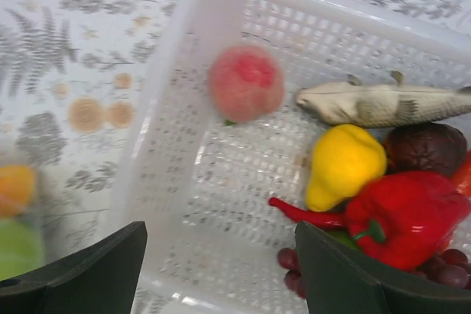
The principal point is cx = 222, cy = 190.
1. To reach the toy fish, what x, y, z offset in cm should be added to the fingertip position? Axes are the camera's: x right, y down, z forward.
(14.1, -9.4, 11.8)
